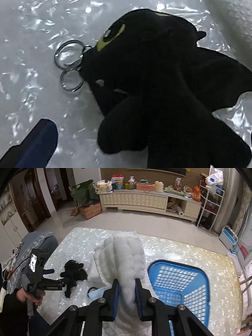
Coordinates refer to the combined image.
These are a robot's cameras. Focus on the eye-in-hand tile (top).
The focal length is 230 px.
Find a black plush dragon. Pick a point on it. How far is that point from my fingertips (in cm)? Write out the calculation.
Where the fingertips would meet: at (152, 112), depth ~ 13.1 cm
Black plush dragon: at (161, 93), depth ~ 12.4 cm
Ahead = object depth - fingertip depth = 12.4 - 13.1 = -0.7 cm
Right of the fingertips ~ 0.5 cm
Down from the fingertips ~ -1.2 cm
Distance = sqrt(ahead**2 + right**2 + down**2) = sqrt((-0.7)**2 + 0.5**2 + (-1.2)**2) = 1.5 cm
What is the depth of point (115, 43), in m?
0.132
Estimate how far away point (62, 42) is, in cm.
18.7
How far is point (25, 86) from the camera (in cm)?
16.9
